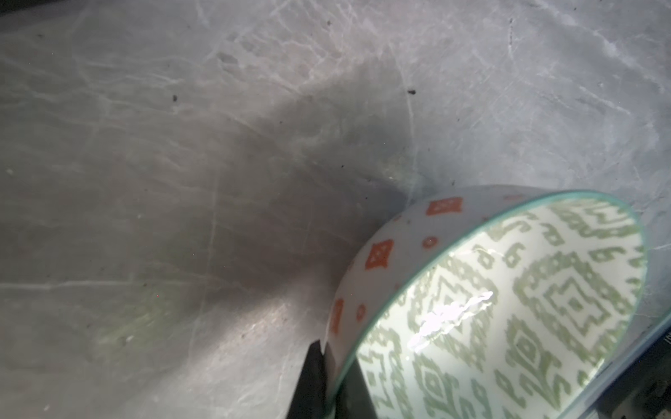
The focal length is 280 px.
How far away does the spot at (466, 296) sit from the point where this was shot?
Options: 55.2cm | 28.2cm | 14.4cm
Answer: 14.4cm
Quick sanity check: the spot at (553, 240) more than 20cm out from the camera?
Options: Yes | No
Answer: No
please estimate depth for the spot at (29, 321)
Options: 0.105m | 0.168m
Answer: 0.105m
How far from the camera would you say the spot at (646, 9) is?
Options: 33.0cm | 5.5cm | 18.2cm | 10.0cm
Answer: 18.2cm
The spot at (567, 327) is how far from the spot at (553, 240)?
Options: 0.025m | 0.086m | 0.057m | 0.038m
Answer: 0.038m
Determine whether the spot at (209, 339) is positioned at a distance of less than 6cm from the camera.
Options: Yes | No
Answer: No
